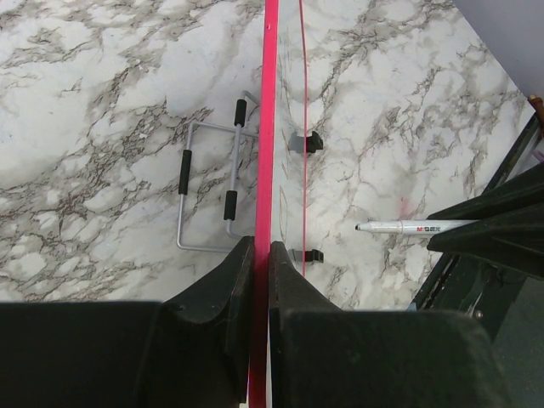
* **viewer distance to the surface at (330, 277) (centimeters):** 43.0
* **the surface at (515, 67) distance from lens (centimeters):** 67.8
* **farther object (the surface at (331, 38) | the surface at (272, 245)):** surface at (331, 38)
* **which nearer the surface at (166, 42) or the surface at (410, 24):** surface at (166, 42)
* **the surface at (197, 215) depth value (centimeters):** 38.4
